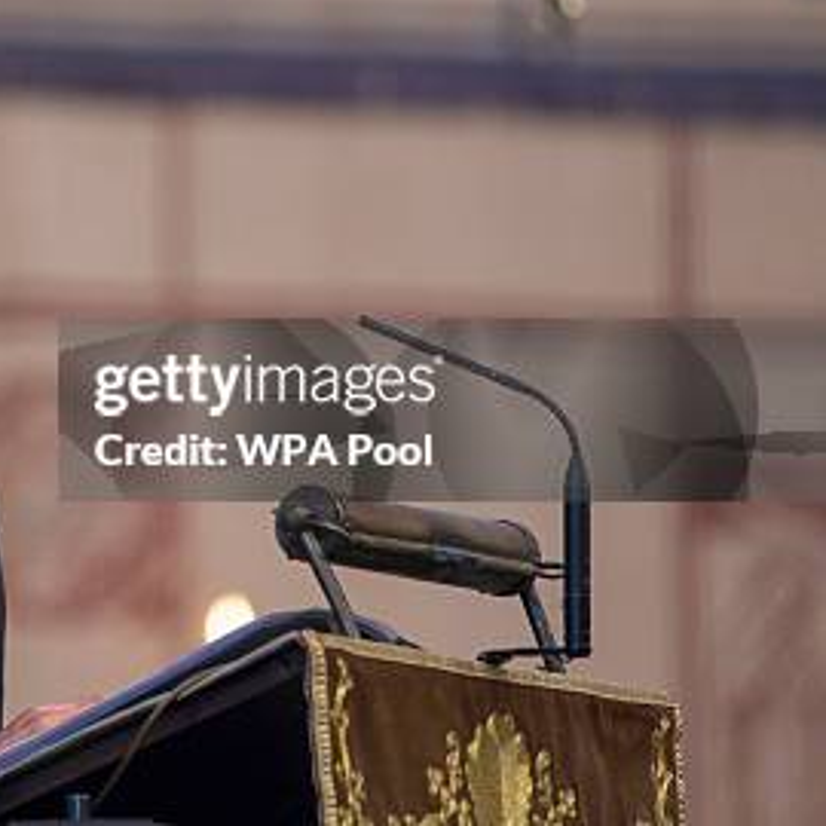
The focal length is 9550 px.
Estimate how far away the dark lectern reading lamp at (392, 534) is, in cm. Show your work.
Edges: (273, 517), (542, 566)
True span across the view: about 22.2 cm
Span in pixels = sqrt((542 - 273)^2 + (566 - 517)^2) = 273 px
Depth = focal length * true span / span in pixels = 9550 * 22.2 / 273 = 776.6 cm
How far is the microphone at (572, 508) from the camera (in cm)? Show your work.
Edges: (379, 319), (588, 657)
True span across the view: about 33.8 cm
Span in pixels = sqrt((588 - 379)^2 + (657 - 319)^2) = 397 px
Depth = focal length * true span / span in pixels = 9550 * 33.8 / 397 = 813.1 cm
